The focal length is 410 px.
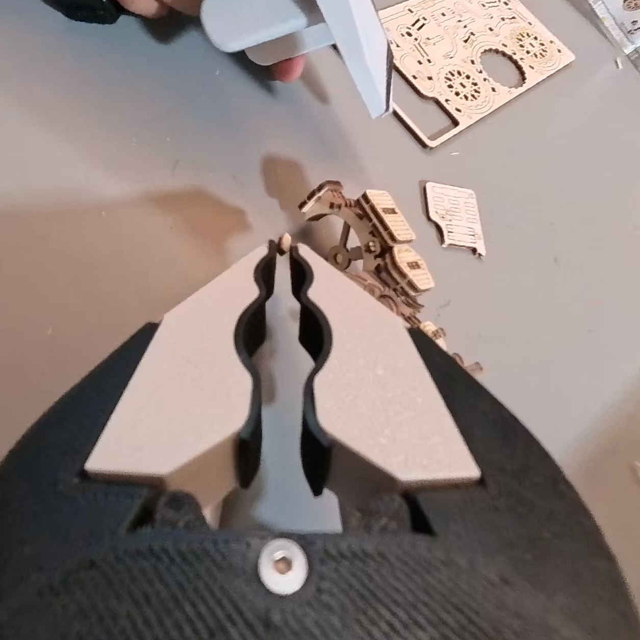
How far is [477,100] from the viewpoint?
0.786 ft

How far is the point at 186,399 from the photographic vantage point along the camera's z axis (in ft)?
0.250

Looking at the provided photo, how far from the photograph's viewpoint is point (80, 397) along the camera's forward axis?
75 millimetres

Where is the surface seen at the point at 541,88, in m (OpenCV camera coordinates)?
(0.141, -0.152, 0.267)

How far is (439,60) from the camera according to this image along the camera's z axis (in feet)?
0.789

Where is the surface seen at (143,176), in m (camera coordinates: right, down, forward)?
(-0.075, -0.061, 0.162)

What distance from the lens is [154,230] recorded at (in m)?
0.157

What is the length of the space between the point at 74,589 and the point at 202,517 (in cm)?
1.7

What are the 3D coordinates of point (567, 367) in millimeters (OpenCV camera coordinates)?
(114, 20, 206)

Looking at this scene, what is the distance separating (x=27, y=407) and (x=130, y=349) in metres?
0.073

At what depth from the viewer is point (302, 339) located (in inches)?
4.51

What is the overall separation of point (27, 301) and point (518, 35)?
0.331 metres

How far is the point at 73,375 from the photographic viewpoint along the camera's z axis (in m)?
0.135

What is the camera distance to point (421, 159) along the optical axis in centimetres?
21.6

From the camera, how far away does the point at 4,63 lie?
0.505 feet
